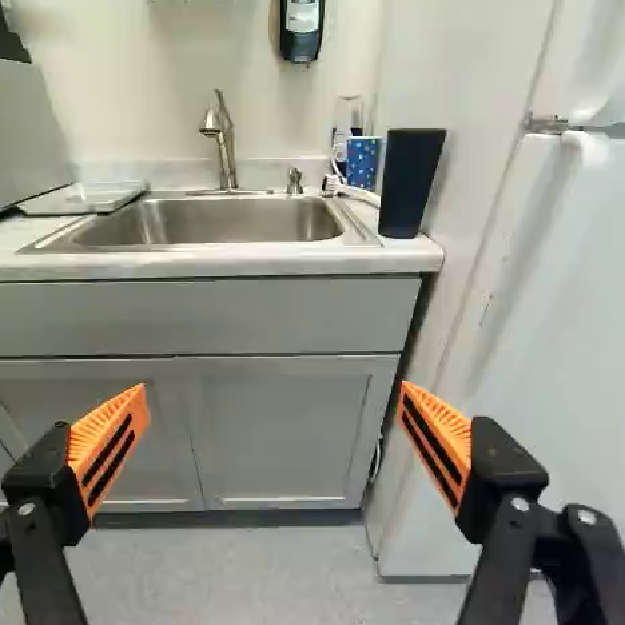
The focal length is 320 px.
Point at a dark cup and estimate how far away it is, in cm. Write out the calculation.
Position in the image: (410, 183)
Edge pixels: (382, 179), (431, 185)
Size in the image = √((431 - 382)² + (185 - 179)²) = 49 px
Physical size ≈ 7.8 cm
Depth = focal length · physical size / size in the image = 320 · 7.8 / 49 = 50.9 cm
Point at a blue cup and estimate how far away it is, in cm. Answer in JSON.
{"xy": [363, 163], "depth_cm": 82.1}
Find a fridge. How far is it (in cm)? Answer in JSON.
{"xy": [577, 333], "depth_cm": 43.0}
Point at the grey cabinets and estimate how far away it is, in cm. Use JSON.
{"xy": [285, 433], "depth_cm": 72.9}
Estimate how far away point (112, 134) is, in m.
0.928
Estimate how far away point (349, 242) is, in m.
0.550
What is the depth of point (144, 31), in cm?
80.5
